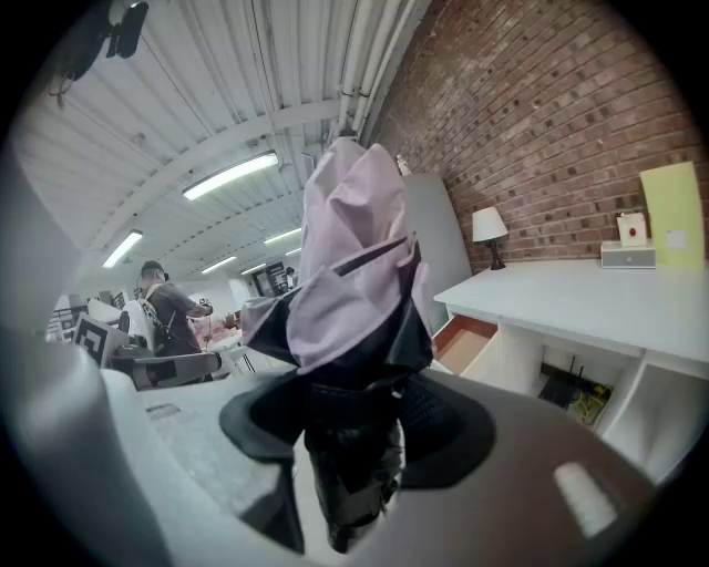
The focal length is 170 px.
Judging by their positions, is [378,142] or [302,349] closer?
[302,349]

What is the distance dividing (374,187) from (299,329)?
0.228ft

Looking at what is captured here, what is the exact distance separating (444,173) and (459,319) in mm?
1064

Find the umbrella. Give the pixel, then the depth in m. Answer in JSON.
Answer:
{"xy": [355, 255], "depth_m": 0.068}

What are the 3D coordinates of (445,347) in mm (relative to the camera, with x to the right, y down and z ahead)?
(479, 335, 802)

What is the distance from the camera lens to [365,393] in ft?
0.221

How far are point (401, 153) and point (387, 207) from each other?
1.856m

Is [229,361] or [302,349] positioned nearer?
[302,349]

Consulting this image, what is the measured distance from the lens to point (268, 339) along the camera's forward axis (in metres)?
0.073

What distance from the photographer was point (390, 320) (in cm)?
6.9

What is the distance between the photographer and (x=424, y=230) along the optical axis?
3.286ft

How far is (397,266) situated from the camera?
0.073 m

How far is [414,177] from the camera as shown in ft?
3.206

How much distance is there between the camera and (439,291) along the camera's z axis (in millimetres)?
1040

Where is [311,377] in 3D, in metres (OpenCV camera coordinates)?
(-0.021, 0.043, 0.070)

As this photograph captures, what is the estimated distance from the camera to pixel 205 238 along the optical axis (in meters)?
2.905

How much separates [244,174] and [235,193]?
104.4 centimetres

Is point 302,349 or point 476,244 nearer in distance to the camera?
point 302,349
